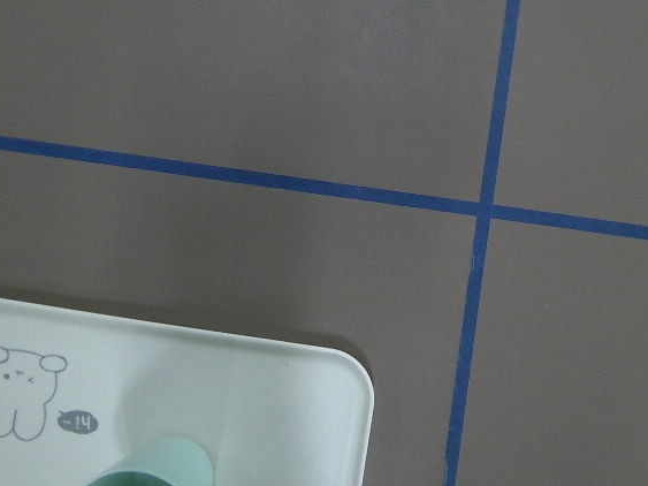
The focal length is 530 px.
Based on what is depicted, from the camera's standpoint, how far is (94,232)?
388 mm

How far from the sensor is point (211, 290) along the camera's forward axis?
15.18 inches

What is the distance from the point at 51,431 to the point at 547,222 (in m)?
0.39

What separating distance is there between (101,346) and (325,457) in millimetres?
178

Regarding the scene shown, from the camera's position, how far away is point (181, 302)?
38.6cm

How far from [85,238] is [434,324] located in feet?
0.85

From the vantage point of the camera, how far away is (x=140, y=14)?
0.39m

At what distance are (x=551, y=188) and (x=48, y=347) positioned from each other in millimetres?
379

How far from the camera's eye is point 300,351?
379 millimetres

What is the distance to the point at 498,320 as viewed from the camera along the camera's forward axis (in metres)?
0.38

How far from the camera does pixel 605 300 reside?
14.97 inches

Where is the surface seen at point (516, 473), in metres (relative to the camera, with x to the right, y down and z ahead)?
(0.138, 0.166, 0.379)

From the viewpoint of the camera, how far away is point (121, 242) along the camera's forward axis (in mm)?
387

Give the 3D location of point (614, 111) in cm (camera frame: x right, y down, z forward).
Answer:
(21.3, -9.7, 38.2)

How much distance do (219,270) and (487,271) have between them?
0.19 metres

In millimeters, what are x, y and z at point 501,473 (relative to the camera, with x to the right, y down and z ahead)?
(128, 166, 380)

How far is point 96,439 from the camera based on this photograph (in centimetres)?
38.3

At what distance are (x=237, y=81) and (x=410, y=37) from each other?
13.0 cm
